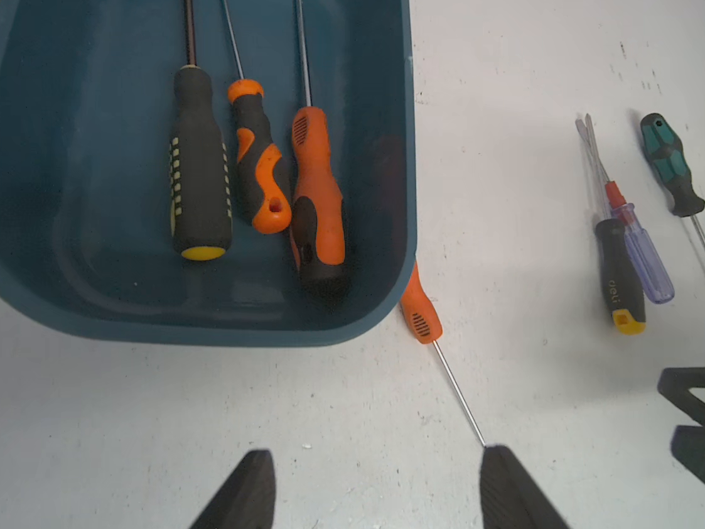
The dark teal storage box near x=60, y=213 — left of the gripper or not? (yes/no) Yes.
Say whether the arm needs to shift left or right to align with the orange-and-black screwdriver near x=316, y=232. Left, no doubt.
What is the separation between the fingertips and the handle near x=198, y=148 (cm)? A rough figure will do. It's 16 cm.
Along the approach axis only, how far from the fingertips to the orange-and-black screwdriver near x=316, y=232 (cm)? A rough figure will do. Around 13 cm forward.
